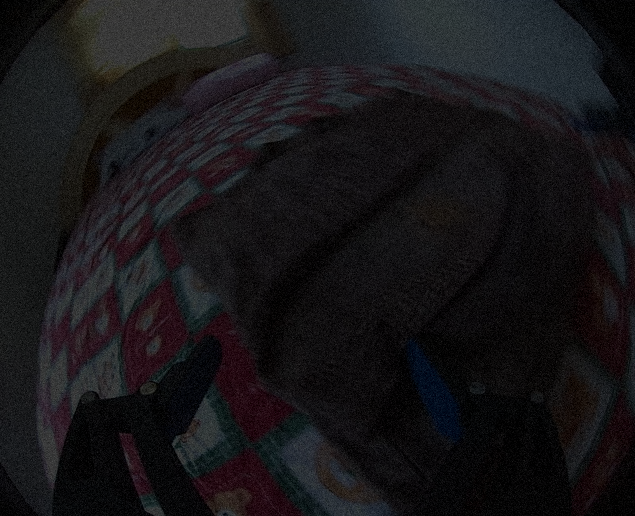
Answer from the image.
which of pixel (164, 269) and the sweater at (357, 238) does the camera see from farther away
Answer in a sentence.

Pixel (164, 269) is the more distant one.

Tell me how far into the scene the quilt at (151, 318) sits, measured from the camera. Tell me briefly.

Approximately 204 mm.

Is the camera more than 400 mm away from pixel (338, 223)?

Nope.

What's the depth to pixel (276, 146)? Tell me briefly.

Looks like 312 mm.

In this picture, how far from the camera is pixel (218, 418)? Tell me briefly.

Looks like 129 mm.

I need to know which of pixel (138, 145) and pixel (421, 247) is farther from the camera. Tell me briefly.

Pixel (138, 145), I'd say.

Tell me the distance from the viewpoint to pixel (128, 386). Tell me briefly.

Somewhere near 160 mm.

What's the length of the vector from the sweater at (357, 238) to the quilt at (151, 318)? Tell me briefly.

Close to 211 mm.

